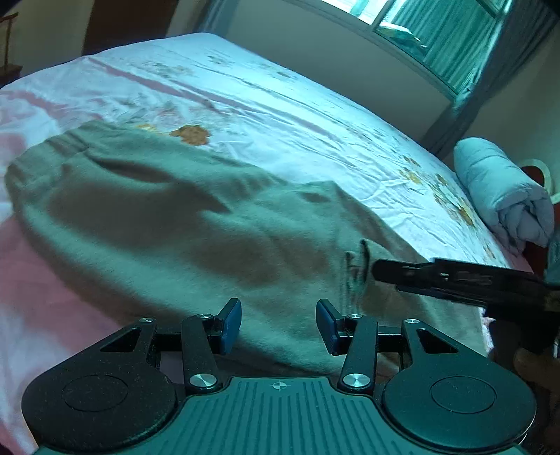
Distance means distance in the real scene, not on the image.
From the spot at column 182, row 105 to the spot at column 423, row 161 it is 90.4 cm.
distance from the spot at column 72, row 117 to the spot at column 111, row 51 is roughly 36.5 cm
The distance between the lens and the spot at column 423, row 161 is 89.1 cm.
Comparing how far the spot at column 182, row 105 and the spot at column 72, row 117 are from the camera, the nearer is the spot at column 72, row 117.
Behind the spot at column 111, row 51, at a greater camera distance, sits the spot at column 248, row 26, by 74.7 cm.
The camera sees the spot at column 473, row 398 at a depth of 4.3 cm.
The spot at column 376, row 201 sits 41.8 cm from the camera.
